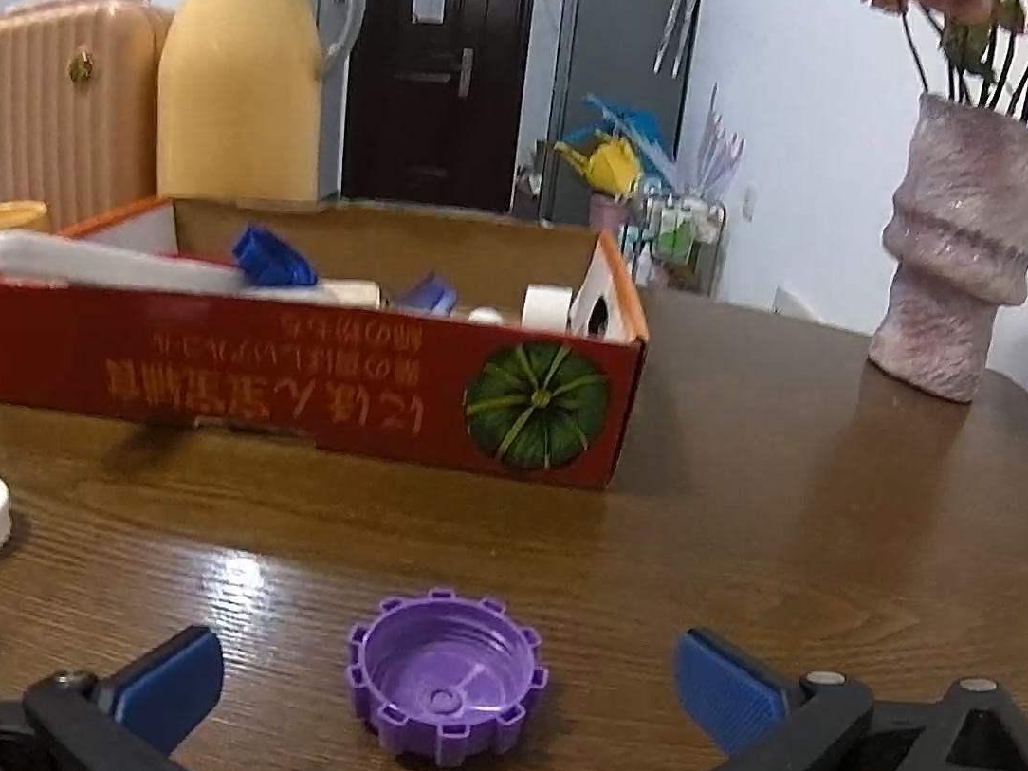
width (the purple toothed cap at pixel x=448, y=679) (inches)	2.0
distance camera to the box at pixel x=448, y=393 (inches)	11.3
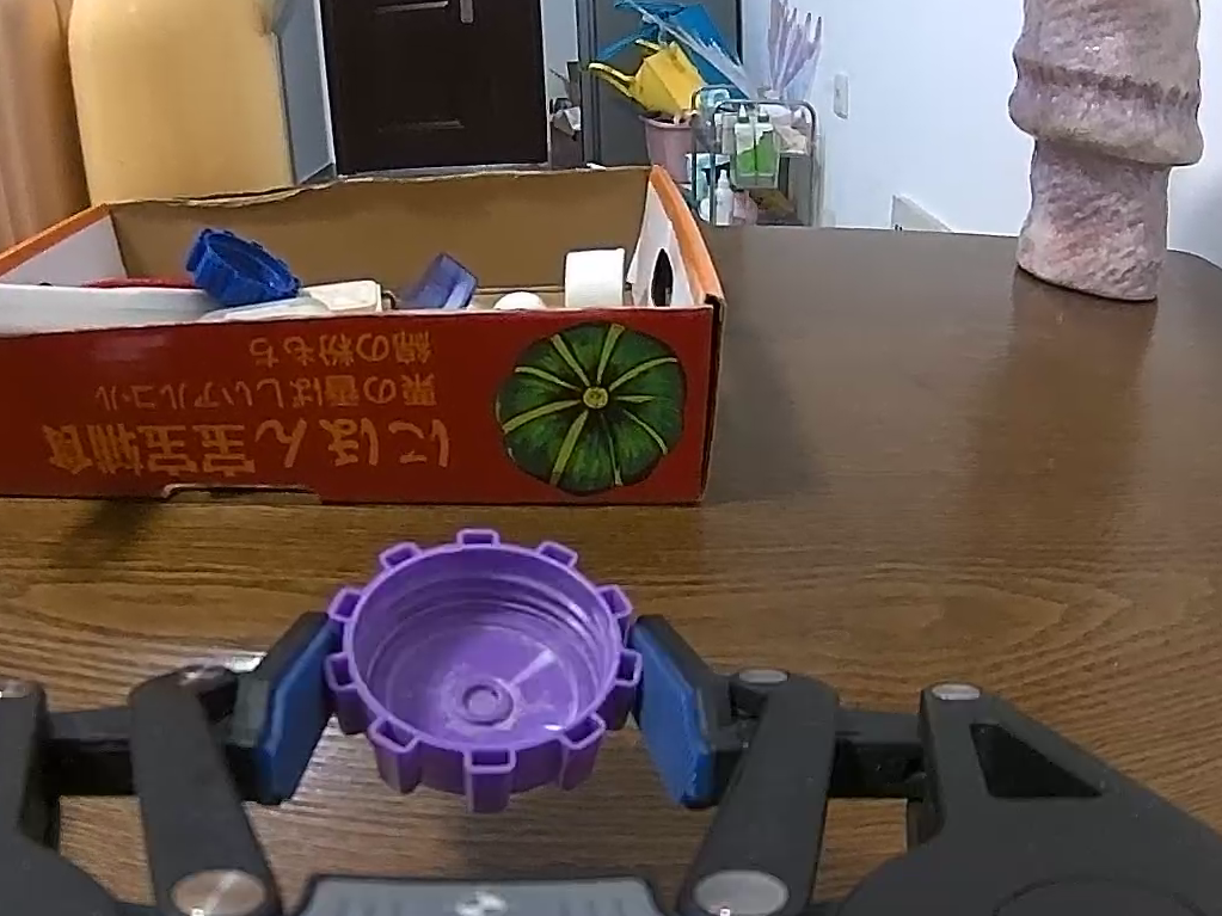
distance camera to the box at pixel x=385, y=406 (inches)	11.1
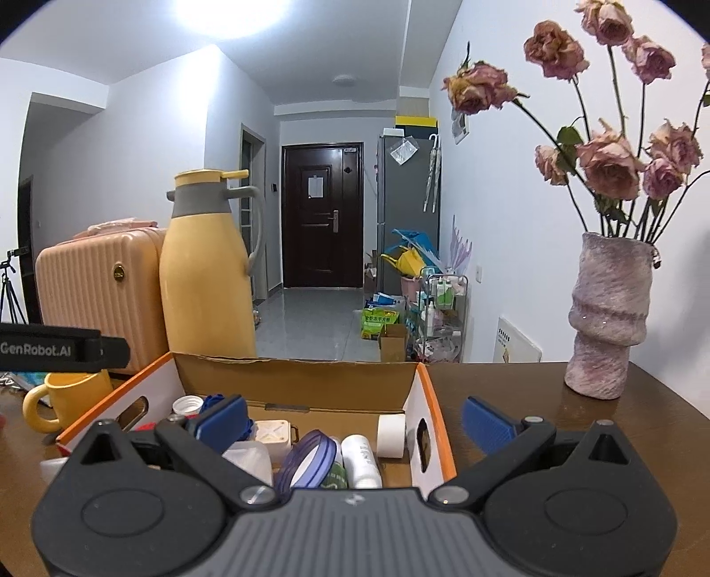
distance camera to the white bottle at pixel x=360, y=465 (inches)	10.6
